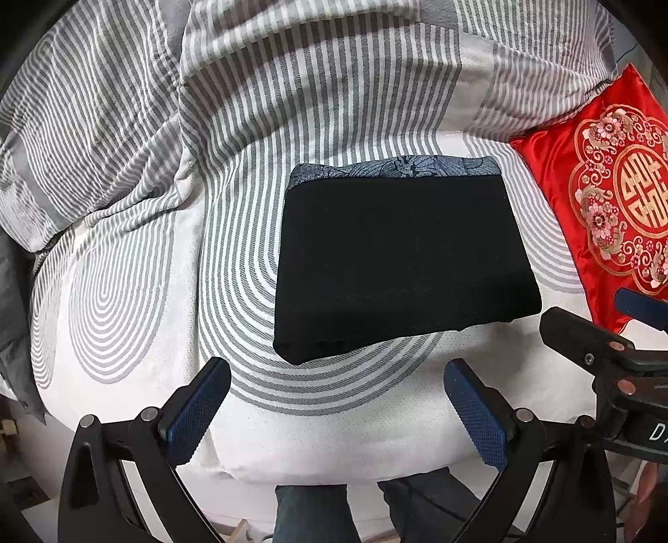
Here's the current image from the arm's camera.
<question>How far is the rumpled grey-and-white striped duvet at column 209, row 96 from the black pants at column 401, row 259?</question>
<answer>30.3 centimeters</answer>
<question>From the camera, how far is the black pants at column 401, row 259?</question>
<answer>17.8 centimeters</answer>
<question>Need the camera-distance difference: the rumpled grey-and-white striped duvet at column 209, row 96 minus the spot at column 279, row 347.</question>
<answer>3.8 centimeters</answer>
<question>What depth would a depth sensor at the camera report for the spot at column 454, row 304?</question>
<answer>16.8 centimeters</answer>
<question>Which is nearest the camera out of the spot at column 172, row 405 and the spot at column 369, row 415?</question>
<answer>the spot at column 172, row 405</answer>
